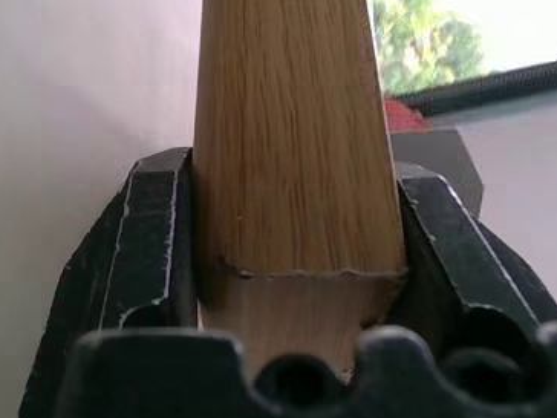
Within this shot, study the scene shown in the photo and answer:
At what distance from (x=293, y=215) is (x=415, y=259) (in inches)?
0.62

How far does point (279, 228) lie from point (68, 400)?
3.1 centimetres

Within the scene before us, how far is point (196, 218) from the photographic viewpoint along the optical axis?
0.268 ft

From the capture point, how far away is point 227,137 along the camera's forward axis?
0.081 meters

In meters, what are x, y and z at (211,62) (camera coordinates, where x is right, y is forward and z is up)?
(-0.010, 0.086, 0.021)

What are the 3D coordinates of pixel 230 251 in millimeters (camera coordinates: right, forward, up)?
(-6, 76, -5)

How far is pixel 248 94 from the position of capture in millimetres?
82

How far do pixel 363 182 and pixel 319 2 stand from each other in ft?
0.092

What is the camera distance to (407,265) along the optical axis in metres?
0.077

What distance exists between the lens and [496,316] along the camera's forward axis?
0.066 metres

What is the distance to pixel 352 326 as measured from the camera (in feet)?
0.275

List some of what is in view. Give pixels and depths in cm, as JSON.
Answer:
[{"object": "light wood rail", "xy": [286, 66], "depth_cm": 8.3}]

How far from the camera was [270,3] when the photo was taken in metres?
0.086

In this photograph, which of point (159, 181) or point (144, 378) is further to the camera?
point (159, 181)

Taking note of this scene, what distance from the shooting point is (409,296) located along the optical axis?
7.7cm

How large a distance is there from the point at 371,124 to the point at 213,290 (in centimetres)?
3.1
